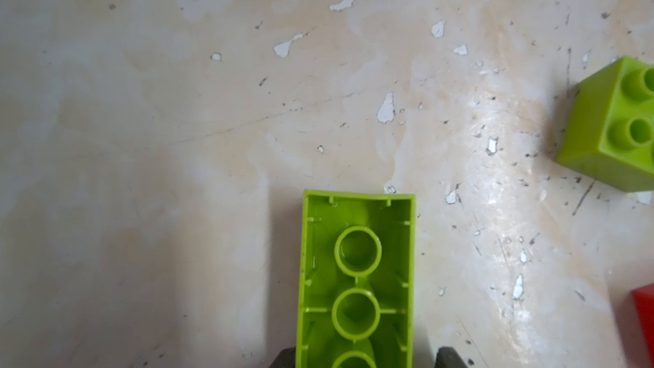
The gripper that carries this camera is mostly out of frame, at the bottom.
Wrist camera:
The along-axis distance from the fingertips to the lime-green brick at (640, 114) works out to 3.5 centimeters.
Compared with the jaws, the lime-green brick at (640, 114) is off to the right.
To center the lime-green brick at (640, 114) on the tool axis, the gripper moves 9.1 centimeters to the right and 6.9 centimeters up.
